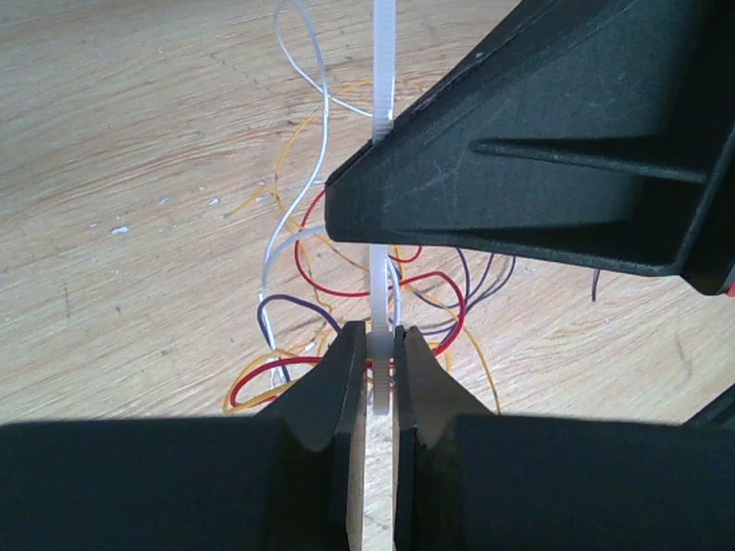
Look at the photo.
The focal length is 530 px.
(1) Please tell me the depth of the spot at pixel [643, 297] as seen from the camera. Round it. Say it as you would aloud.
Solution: forty-two centimetres
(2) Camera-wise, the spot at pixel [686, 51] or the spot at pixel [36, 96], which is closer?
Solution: the spot at pixel [686, 51]
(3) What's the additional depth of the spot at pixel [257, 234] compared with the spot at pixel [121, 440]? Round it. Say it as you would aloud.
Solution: twenty-eight centimetres
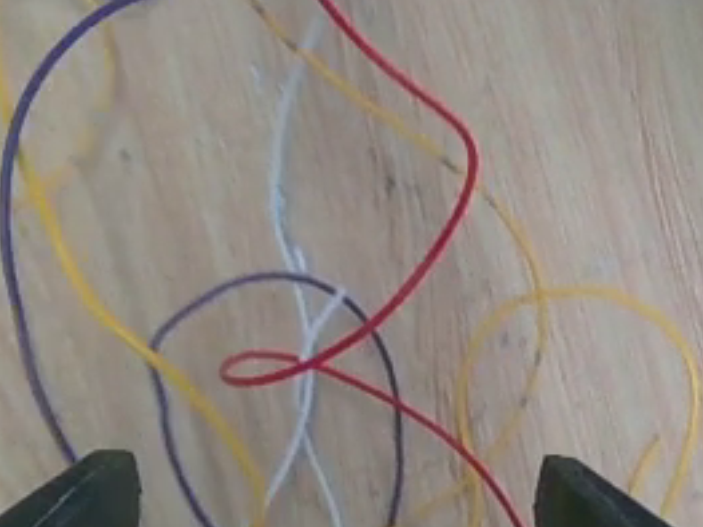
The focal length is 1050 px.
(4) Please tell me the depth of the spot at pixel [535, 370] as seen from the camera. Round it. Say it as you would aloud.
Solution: thirty-three centimetres
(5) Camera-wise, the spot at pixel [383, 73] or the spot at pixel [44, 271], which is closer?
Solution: the spot at pixel [44, 271]
